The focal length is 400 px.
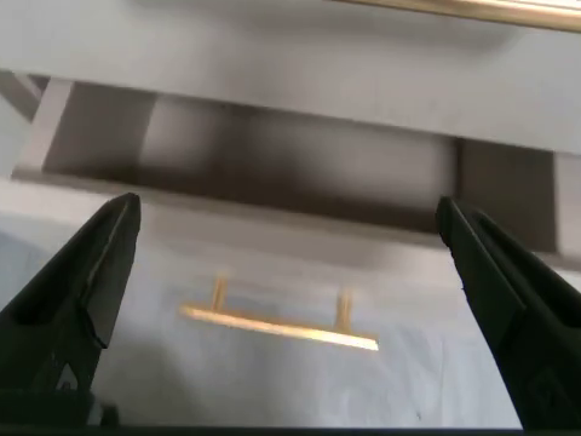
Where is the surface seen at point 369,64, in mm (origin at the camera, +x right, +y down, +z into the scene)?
(30, -59, 154)

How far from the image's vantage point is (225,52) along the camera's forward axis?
0.155 meters

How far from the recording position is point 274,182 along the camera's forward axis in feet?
1.344

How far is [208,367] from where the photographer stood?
2.127 feet

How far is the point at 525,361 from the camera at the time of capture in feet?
0.303

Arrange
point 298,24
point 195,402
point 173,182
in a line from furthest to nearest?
point 195,402, point 173,182, point 298,24

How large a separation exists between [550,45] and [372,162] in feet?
0.931

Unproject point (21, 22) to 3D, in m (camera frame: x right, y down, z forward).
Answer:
(-0.107, -0.078, 0.150)

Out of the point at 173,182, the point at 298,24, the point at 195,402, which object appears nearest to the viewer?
the point at 298,24

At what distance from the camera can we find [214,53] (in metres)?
0.156

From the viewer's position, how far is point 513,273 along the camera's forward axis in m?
0.100

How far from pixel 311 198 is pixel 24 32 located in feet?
0.948

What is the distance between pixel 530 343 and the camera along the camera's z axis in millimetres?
91

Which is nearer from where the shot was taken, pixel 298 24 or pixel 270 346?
pixel 298 24

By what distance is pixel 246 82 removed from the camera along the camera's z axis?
173 mm

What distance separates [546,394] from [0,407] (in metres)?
0.101

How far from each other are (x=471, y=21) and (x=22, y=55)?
18.4 centimetres

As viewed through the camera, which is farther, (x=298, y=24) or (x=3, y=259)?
(x=3, y=259)

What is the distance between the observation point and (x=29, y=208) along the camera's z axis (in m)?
0.218

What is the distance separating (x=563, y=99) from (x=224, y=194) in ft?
0.985

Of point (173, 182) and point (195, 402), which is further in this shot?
point (195, 402)

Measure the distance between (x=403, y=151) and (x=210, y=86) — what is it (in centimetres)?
28.8

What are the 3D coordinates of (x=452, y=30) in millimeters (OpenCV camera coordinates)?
(52, -61, 132)
